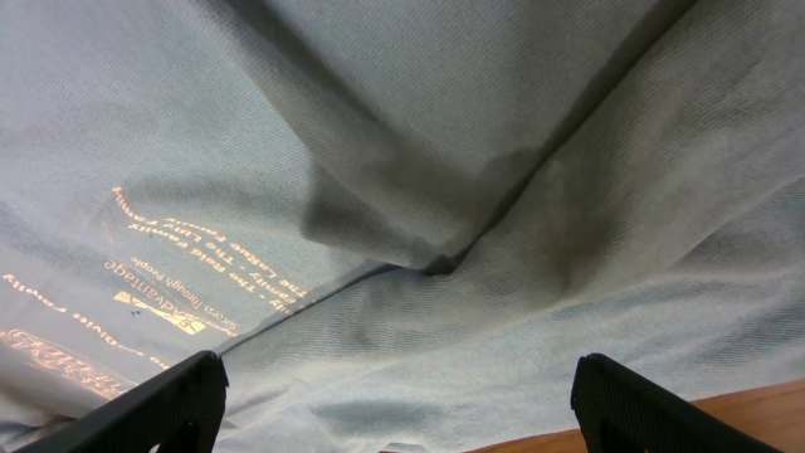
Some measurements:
In the eye-in-hand camera, the up/down gap between the gripper's aim and the grey garment seen at (505, 169) is 3.8cm up.
Relative to the end effector, the grey garment seen at (505, 169) falls on the right.
